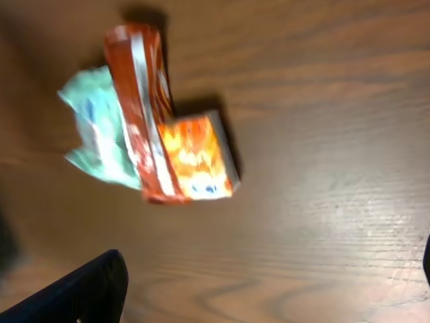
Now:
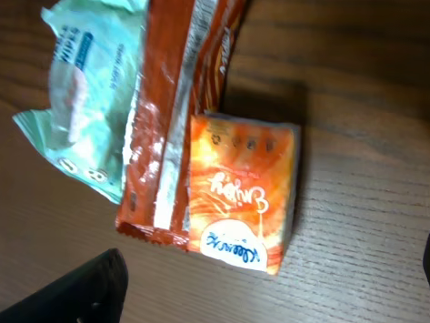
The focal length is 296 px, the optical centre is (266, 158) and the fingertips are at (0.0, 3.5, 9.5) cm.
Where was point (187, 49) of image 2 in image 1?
[141, 92]
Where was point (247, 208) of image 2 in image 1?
[202, 164]
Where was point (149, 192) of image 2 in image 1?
[153, 175]
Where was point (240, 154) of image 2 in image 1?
[186, 137]
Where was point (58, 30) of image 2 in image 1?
[75, 106]
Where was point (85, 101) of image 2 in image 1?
[100, 137]
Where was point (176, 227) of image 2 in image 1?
[177, 190]
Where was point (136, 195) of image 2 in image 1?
[148, 179]
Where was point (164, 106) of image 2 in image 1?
[140, 126]
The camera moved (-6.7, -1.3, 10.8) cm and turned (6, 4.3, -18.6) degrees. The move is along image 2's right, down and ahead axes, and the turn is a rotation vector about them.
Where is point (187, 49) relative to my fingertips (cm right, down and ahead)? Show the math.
Same point in image 1: (141, 92)
Lens distortion: small
Without the rotation = (141, 92) rotated by (-6, -4.3, 18.6) degrees = (141, 82)
Shift in x = 141 - 187 = -46 px
Pixels from centre = 141 - 266 = -125 px
Depth = (focal length * move right - pixels from centre * move ahead) / shift = (296 * (-6.7) - (-125) * 10.8) / (-46) = (-1983.2 - (-1350)) / (-46) = -633.2 / (-46) = 13.8 cm
Right of the camera = (x - centre x) * depth / focal length = (187 - 266) * 13.8 / 296 = -3.7 cm
Down from the camera = (y - centre y) * depth / focal length = (49 - 158) * 13.8 / 296 = -5.1 cm
Offset = (right, down, depth) - fingertips = (-3.7, -5.1, 13.8) - (0.0, 3.5, 9.5) = (-3.7, -8.6, 4.3) cm
Is that point where the fingertips would close? no
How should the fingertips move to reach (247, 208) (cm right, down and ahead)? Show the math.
Same point in image 1: (202, 164)
Lens distortion: small
Without the rotation = (202, 164) rotated by (-6, -4.3, 18.6) degrees = (175, 170)
Shift in x = 175 - 247 = -72 px
Pixels from centre = 175 - 266 = -91 px
Depth = (focal length * move right - pixels from centre * move ahead) / shift = (296 * (-6.7) - (-91) * 10.8) / (-72) = (-1983.2 - (-982.8)) / (-72) = -1000.4 / (-72) = 13.9 cm
Right of the camera = (x - centre x) * depth / focal length = (247 - 266) * 13.9 / 296 = -0.9 cm
Down from the camera = (y - centre y) * depth / focal length = (208 - 158) * 13.9 / 296 = 2.3 cm
Offset = (right, down, depth) - fingertips = (-0.9, 2.3, 13.9) - (0.0, 3.5, 9.5) = (-0.9, -1.2, 4.4) cm
Is that point where the fingertips would close? no
